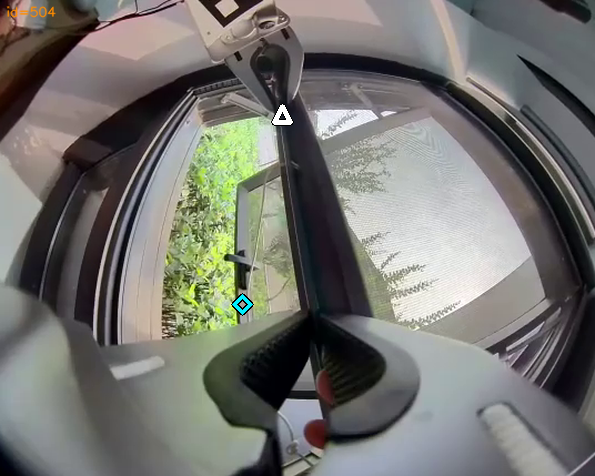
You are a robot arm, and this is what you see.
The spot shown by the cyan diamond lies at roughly 0.449 meters from the camera.
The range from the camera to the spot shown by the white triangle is 0.183 meters.
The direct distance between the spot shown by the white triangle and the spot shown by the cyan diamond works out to 0.452 meters.
